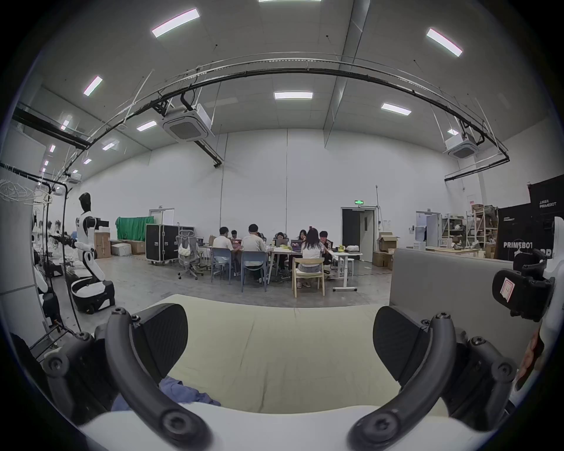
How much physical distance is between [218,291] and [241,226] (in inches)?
143.21

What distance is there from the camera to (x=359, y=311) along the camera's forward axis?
1151 mm

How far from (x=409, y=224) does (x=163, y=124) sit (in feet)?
29.69

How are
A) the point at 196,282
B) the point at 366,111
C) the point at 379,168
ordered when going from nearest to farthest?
1. the point at 196,282
2. the point at 366,111
3. the point at 379,168

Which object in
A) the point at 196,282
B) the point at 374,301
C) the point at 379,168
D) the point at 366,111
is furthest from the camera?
the point at 379,168

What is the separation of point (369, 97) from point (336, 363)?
6.50 metres

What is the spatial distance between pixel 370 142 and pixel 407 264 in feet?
23.59

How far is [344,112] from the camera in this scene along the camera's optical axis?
5017mm

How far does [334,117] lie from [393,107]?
2.44m

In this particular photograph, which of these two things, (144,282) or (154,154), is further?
(154,154)

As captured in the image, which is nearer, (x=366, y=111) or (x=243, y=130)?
(x=366, y=111)

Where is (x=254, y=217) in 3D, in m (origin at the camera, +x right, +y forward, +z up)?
(-1.040, 6.282, 0.325)

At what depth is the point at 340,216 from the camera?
612.4 cm

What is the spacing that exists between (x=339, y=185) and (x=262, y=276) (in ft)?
15.19

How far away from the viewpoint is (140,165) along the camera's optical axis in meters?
6.76

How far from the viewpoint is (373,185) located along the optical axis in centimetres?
610.2

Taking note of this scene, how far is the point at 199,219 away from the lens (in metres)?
6.43

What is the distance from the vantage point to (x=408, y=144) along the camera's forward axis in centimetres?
602.3

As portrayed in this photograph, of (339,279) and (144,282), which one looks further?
(339,279)

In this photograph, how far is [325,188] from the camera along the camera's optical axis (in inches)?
244.02

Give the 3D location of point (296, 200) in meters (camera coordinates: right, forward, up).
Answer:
(0.541, 6.230, 0.988)

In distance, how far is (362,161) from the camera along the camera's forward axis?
6.16 meters

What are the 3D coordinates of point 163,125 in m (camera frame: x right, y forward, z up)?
(-2.541, 2.548, 2.153)
